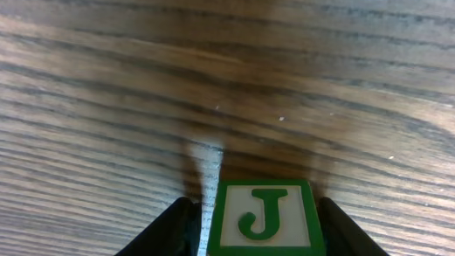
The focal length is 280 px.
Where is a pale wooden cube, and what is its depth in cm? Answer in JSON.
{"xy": [266, 231], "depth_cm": 7.5}
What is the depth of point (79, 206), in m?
0.102
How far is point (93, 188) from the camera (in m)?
0.098
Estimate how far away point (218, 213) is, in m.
0.080
